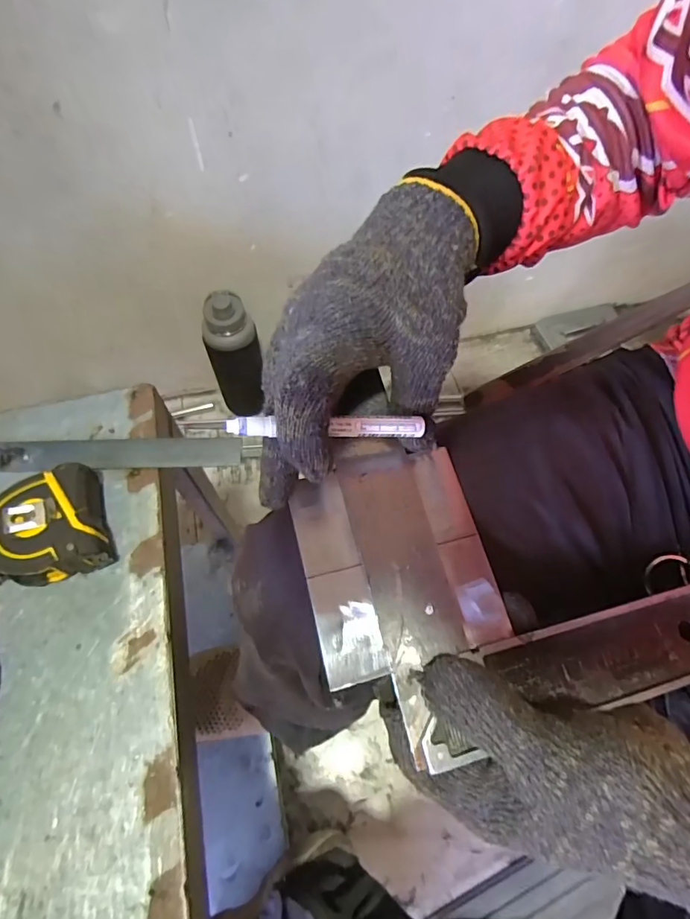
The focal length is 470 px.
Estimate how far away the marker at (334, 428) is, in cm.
24.5
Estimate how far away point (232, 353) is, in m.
0.88
